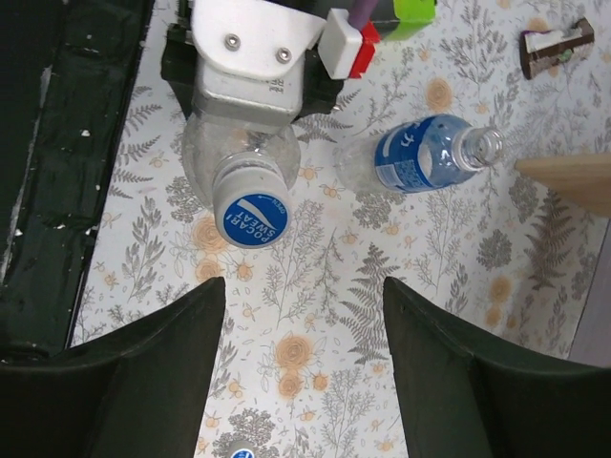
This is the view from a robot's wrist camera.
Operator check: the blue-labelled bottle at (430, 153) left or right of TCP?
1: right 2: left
1

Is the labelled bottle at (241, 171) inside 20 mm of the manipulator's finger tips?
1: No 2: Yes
1

